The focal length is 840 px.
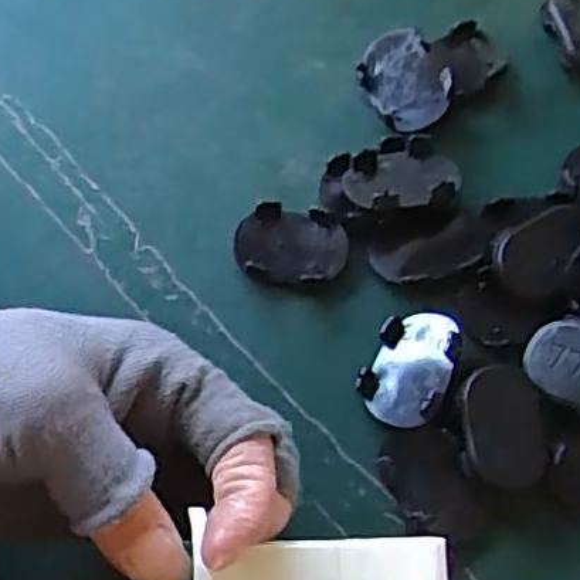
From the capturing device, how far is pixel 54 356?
0.723ft

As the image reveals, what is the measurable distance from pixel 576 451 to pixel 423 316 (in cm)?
7.1

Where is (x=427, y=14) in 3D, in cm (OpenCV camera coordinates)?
(5.7, -11.6, 37.2)

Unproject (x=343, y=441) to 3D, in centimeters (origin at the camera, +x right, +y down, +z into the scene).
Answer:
(1.9, 5.5, 30.4)

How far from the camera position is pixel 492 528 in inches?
11.58

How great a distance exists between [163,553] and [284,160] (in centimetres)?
17.7

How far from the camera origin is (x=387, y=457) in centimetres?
29.9

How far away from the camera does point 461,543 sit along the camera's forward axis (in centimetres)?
29.2

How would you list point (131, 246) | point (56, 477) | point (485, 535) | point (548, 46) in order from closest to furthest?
point (56, 477), point (485, 535), point (131, 246), point (548, 46)

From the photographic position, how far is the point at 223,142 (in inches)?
13.71

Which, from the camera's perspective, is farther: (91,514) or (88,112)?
(88,112)

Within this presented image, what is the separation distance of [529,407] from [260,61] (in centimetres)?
17.9

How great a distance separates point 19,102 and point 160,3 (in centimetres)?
7.6

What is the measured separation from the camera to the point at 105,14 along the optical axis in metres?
0.36

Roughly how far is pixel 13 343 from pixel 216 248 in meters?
0.12

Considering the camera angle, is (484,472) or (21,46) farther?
(21,46)

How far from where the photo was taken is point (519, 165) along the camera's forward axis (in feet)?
1.17

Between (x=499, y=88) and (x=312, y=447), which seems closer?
(x=312, y=447)

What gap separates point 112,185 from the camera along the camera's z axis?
0.34 metres

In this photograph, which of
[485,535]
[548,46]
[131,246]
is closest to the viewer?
[485,535]

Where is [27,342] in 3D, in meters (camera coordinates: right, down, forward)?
(-0.071, 0.014, 0.223)

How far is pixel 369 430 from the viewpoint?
0.30m

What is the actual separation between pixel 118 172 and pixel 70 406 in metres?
0.15
